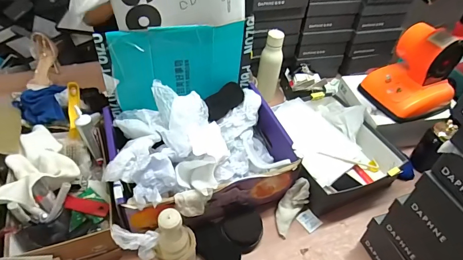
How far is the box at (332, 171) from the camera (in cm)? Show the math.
Endpoints: (298, 97), (343, 205)
Real size: about 31.8 cm
Size in pixels = sqrt((343 - 298)^2 + (205 - 97)^2) = 117 px
Focal length: about 330 px
Depth = focal length * real size / size in pixels = 330 * 31.8 / 117 = 89.7 cm
